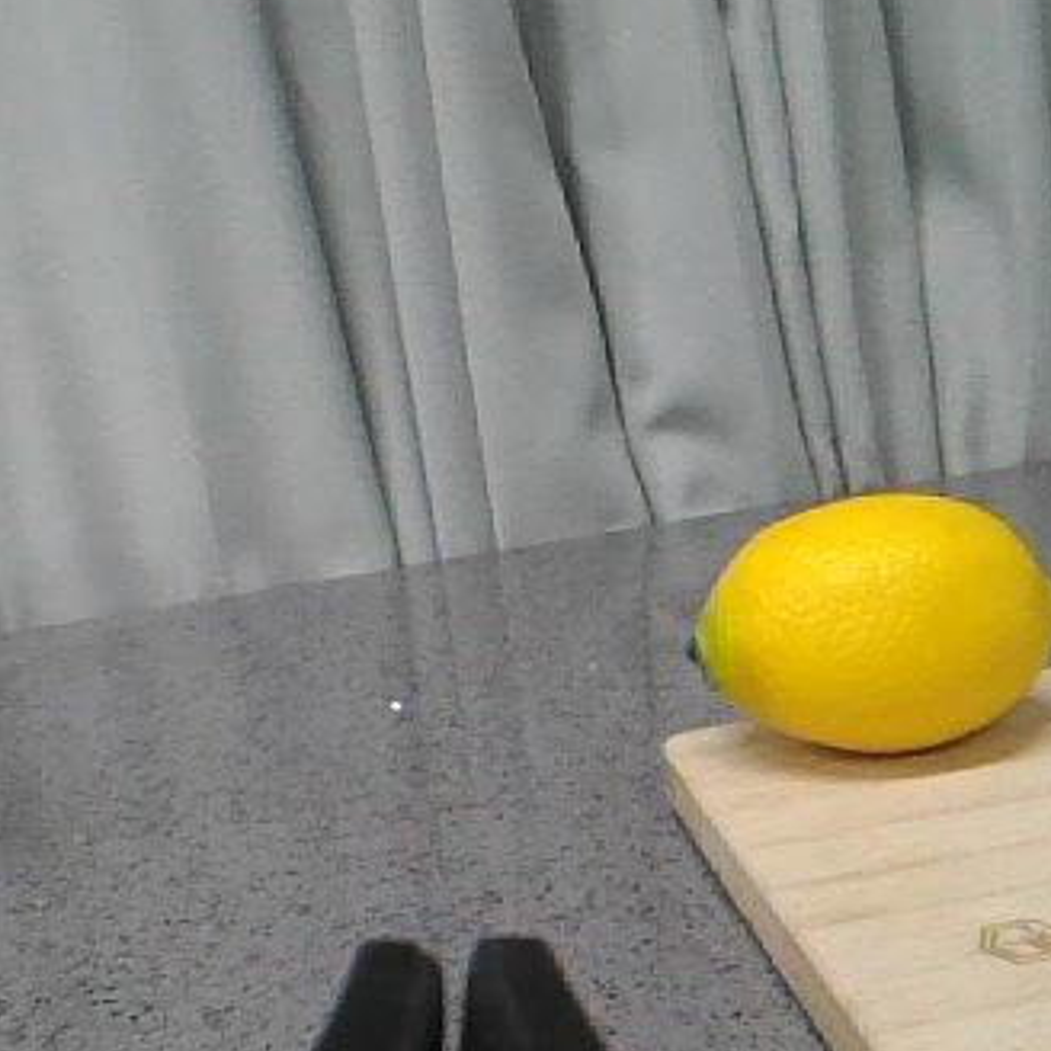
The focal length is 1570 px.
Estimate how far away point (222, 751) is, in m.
0.54
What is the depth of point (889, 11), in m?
0.73
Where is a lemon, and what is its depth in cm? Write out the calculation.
Pixel: (889, 620)
Edges: (877, 495), (877, 751)
Apparent size = 751 - 495 = 256 px
Actual size ≈ 6.4 cm
Depth = focal length × actual size / apparent size = 1570 × 6.4 / 256 = 39.2 cm
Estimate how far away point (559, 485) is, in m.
0.74
